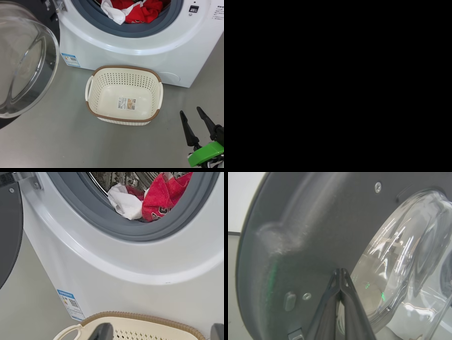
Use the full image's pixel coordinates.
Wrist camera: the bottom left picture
[request] What's the distance from my viewpoint to the clothes at (164, 192)? Give it in millimeters.
[reply] 434 millimetres
[request] In the actual world, the clothes at (164, 192) is how far from point (150, 232)? Give it in millimeters.
[reply] 70 millimetres
[request] Which has the larger distance to the camera, point (99, 224) or point (192, 277)?
[reply] Point (99, 224)
[request] Which would the camera see as farther away: point (150, 232) or the basket at (144, 318)?
[reply] The basket at (144, 318)
[request] Could you figure out which of point (210, 232) and point (40, 214) is farther away?
[reply] Point (40, 214)
[request] In the actual world, the basket at (144, 318) is how far from point (99, 224)? Give it in millimeters.
[reply] 205 millimetres
